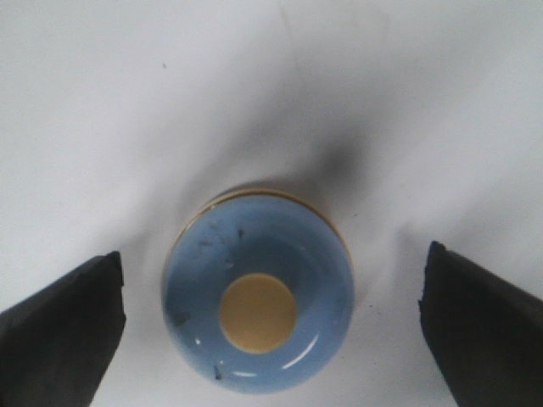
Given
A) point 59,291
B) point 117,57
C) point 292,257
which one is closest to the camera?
point 59,291

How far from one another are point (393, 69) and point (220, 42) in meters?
0.061

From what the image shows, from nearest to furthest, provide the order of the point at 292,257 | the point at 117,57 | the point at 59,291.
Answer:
the point at 59,291
the point at 292,257
the point at 117,57

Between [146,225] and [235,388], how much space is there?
6.1 cm

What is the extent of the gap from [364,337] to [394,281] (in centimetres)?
2.2

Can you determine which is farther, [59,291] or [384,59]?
[384,59]

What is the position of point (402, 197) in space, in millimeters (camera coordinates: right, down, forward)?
(46, 4, 147)

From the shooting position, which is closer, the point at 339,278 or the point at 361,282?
the point at 339,278

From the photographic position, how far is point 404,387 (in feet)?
0.483

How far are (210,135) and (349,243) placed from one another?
62 millimetres

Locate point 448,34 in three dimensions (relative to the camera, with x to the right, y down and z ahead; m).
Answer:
(0.062, -0.053, 0.148)

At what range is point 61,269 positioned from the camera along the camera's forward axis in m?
0.143

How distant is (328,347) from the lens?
111 mm

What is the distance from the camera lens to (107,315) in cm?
9.5

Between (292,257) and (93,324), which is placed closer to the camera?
(93,324)

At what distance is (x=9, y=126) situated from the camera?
0.142m

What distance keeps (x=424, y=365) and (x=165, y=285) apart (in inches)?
3.72

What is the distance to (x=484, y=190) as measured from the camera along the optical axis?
0.487 ft

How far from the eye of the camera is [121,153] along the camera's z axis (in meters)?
0.143

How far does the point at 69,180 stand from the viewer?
143 mm

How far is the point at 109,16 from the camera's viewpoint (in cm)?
14.3

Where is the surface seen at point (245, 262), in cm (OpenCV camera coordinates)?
(-0.7, 2.1, 11.4)

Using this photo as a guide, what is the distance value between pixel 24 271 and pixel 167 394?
64 millimetres
